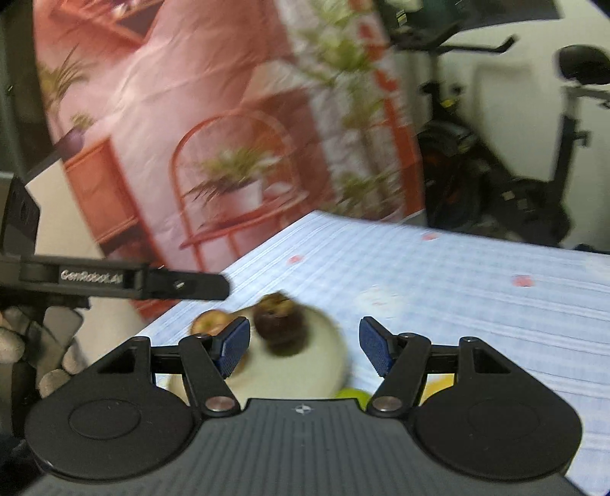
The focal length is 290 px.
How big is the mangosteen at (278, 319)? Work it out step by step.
True size ≈ 6.8 cm
Opposite edges: (263, 296), (298, 348)
Apparent size = √((298 − 263)² + (348 − 296)²) = 63 px
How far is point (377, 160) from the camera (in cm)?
100.8
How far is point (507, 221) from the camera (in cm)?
86.9
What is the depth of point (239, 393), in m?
0.256
